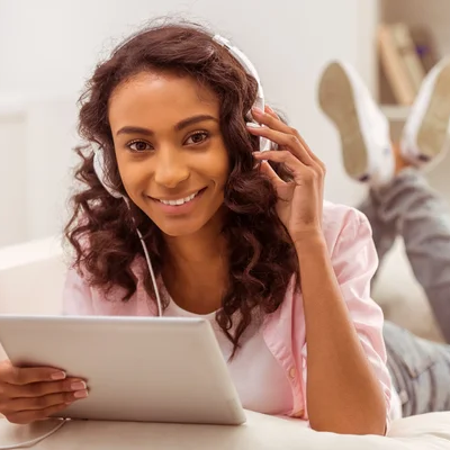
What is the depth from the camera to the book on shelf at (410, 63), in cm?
330.3
